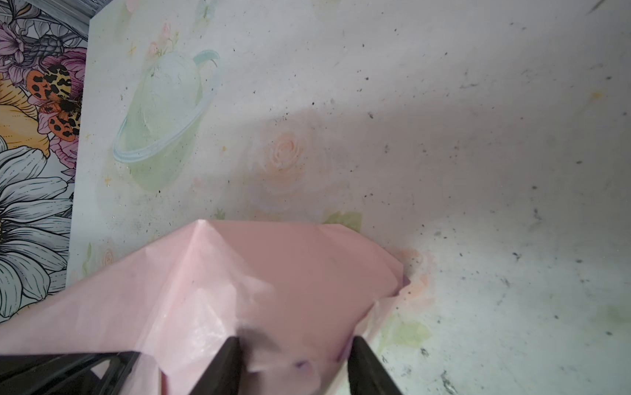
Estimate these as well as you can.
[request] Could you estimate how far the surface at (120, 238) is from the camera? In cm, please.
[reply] 38.1 cm
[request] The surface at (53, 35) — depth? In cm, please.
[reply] 51.0 cm
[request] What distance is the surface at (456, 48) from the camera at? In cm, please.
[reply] 19.2 cm
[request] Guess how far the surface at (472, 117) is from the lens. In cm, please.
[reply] 18.3 cm
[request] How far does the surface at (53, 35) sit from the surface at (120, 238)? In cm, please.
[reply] 48.4 cm
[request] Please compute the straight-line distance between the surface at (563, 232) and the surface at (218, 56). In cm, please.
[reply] 35.9 cm
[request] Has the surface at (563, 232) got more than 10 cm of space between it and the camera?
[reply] yes
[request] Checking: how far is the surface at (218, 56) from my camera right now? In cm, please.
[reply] 31.1 cm
